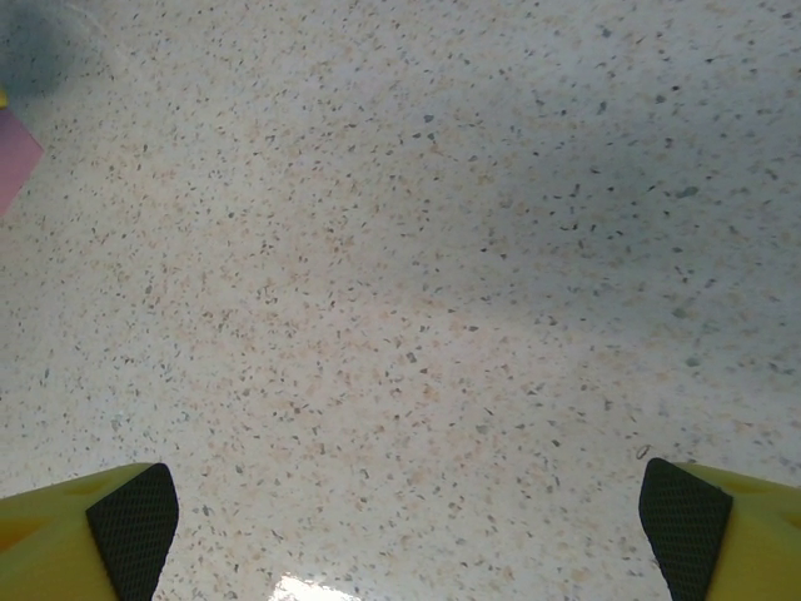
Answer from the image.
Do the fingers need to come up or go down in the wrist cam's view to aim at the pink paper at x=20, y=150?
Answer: Pointing the TCP at the pink paper at x=20, y=150 means moving it in the image up.
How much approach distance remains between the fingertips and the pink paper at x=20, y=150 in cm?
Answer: Moving straight along its axis, the tool tip reaches the level of the pink paper at x=20, y=150 after 26.1 centimetres.
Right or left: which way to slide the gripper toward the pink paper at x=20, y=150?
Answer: Compared with the jaws, the pink paper at x=20, y=150 is off to the left.
